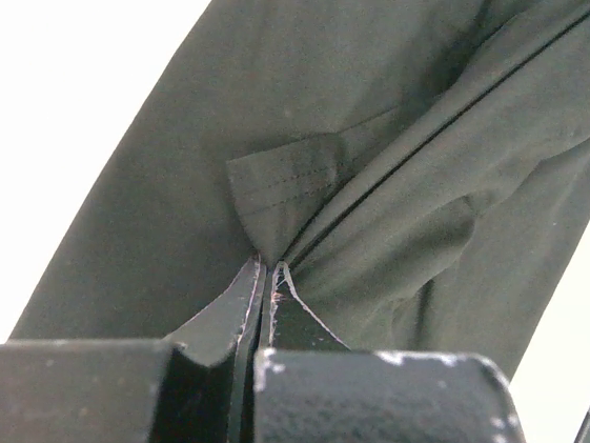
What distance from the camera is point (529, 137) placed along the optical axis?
195 mm

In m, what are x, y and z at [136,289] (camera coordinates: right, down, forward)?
(-0.058, 0.025, 0.150)

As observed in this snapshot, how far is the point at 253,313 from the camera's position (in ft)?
0.310

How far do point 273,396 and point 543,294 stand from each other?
0.251m

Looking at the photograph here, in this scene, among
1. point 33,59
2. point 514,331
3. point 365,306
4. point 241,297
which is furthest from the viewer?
point 514,331

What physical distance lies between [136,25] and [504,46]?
6.20 inches

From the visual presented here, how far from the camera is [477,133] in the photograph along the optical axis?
7.23 inches

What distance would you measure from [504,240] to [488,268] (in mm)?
17

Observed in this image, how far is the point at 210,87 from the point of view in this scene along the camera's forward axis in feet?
0.490

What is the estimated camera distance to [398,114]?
17.8cm

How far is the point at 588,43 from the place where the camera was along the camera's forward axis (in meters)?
0.205

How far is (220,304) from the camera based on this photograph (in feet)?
0.325

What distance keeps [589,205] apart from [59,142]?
0.882ft

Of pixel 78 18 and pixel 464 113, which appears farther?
pixel 464 113

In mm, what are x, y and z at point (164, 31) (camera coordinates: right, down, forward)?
(-46, -67, 143)

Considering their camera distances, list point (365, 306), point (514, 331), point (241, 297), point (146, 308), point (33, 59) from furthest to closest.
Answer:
point (514, 331) → point (365, 306) → point (146, 308) → point (33, 59) → point (241, 297)

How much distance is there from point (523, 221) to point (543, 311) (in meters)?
0.060

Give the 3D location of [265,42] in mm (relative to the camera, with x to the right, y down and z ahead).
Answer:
(-11, -67, 155)

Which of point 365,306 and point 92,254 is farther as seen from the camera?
point 365,306

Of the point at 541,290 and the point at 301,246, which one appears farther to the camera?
the point at 541,290

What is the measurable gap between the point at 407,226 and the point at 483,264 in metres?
0.062

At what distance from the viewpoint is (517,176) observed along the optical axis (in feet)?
0.681

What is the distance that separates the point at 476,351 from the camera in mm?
223
